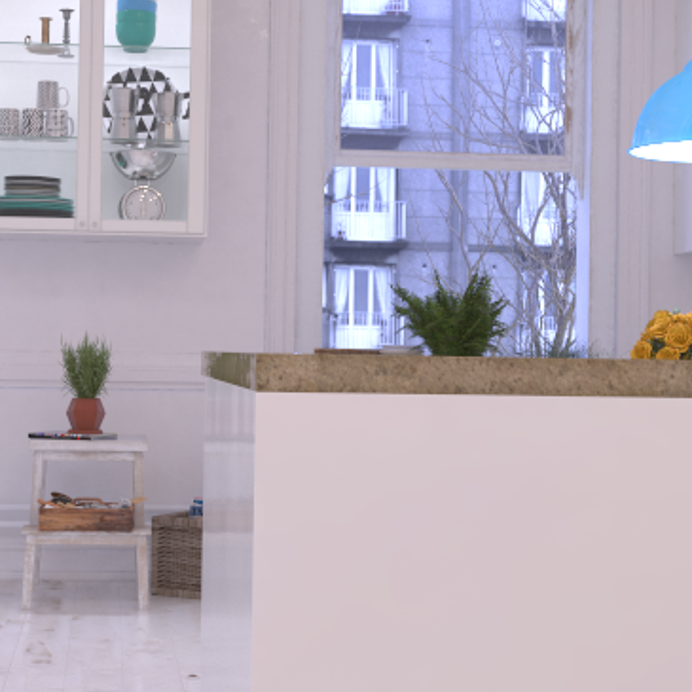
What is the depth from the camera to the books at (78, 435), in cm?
573.2
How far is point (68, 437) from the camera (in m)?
5.73
